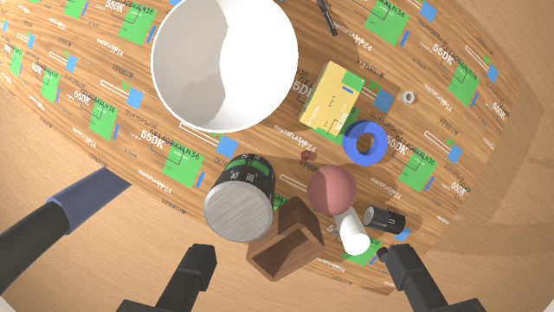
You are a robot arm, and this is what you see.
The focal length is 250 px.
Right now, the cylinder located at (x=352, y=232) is 0.209 meters from the gripper tips.
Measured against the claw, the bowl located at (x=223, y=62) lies left.
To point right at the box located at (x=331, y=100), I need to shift 0.040 meters to the right and 0.058 meters up.
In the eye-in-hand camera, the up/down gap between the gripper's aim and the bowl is 0.106 meters up.
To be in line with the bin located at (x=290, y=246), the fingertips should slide 0.004 meters to the left.
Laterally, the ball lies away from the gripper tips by 0.043 meters to the right.
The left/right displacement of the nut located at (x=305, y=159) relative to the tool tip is 0.014 meters to the right.
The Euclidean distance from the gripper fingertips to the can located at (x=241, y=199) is 0.146 meters.
